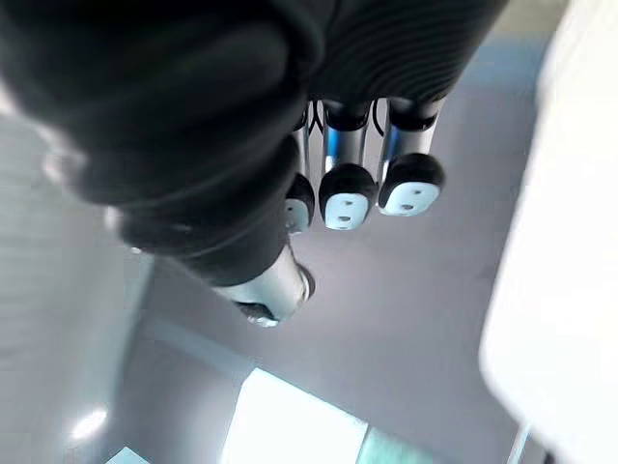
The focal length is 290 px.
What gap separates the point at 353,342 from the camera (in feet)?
4.574

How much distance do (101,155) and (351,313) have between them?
1.414 m

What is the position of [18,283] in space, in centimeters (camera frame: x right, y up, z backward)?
(-113.8, -16.3, -116.3)

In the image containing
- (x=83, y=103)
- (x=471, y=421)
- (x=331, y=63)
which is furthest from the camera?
(x=471, y=421)

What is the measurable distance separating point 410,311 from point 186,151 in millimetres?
1387

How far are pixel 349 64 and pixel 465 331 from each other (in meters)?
1.405

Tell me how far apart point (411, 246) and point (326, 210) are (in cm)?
127.0

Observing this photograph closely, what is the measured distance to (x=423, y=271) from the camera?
4.244 ft

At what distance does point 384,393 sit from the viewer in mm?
1345

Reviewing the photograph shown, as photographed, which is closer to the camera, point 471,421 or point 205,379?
point 471,421

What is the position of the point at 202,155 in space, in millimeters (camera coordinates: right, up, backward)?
(-21, 19, -63)

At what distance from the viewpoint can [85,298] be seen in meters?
1.429

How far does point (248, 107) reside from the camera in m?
0.062

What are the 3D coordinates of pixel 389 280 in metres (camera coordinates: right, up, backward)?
(0.409, -0.173, -1.343)

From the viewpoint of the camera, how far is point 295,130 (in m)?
0.106

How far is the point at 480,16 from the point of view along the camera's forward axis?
7.0cm

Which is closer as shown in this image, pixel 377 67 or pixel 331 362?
pixel 377 67

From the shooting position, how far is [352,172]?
13.6cm

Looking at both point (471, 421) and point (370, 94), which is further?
point (471, 421)

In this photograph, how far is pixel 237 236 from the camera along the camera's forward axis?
0.275 ft

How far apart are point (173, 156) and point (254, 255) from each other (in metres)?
0.043

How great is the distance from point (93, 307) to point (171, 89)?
5.891 feet

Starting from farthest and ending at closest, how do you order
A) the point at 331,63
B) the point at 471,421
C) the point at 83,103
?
the point at 471,421 → the point at 331,63 → the point at 83,103
